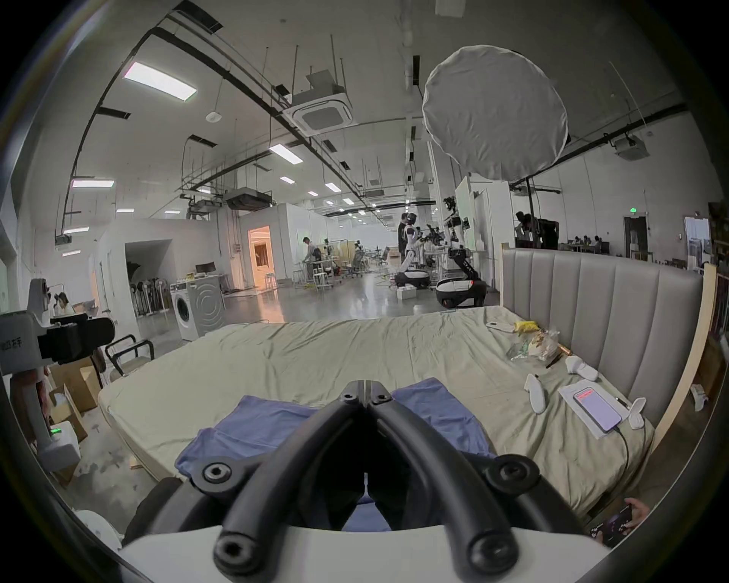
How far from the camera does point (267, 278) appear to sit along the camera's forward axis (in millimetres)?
7303

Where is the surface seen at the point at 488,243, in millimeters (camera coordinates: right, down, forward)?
(2182, -842, 3336)

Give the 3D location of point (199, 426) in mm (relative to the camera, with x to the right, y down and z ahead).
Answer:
(-468, 382, 408)

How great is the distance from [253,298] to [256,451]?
5.99 m

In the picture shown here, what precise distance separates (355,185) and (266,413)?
28.596 ft

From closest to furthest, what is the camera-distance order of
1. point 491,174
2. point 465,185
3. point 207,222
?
point 491,174
point 465,185
point 207,222

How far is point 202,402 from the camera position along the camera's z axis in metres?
0.52

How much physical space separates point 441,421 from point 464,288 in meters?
2.52

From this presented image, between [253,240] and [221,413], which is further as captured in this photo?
[253,240]

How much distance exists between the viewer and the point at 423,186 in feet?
23.34

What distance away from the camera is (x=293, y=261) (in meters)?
7.37

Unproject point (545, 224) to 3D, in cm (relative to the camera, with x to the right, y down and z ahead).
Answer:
(334.7, -124.3, 293.3)

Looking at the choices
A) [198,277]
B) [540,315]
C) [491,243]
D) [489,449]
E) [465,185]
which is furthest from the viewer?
[465,185]

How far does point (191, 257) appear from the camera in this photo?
5860mm

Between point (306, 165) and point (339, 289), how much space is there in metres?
5.04

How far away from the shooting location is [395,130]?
19.762 ft

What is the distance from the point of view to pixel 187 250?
571.7cm

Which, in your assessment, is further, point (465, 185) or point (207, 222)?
point (207, 222)

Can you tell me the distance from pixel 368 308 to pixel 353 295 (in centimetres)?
112.3

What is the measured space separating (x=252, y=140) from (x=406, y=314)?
23.020 ft

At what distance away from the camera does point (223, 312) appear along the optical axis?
2682mm

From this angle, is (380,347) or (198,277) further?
(198,277)

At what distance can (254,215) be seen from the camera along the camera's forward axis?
727.7cm
